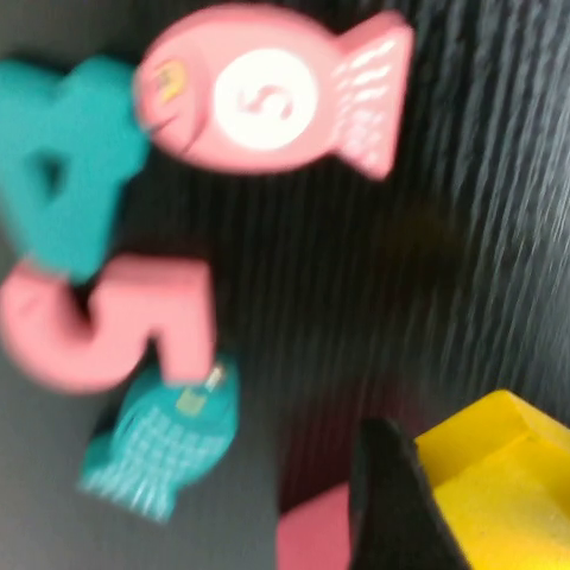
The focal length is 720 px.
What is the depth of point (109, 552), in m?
0.192
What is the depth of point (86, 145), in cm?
11.9
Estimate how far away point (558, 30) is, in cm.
11.3
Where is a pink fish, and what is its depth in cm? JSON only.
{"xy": [265, 100], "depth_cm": 11.0}
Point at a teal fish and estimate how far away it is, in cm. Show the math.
Pixel: (165, 441)
Endpoints: (122, 401), (214, 467)
Size in the image = sqrt((214 - 122)**2 + (467 - 401)**2) = 113 px
Physical size ~ 2.4 cm
Depth = focal length * physical size / size in the image = 720 * 2.4 / 113 = 15.3 cm
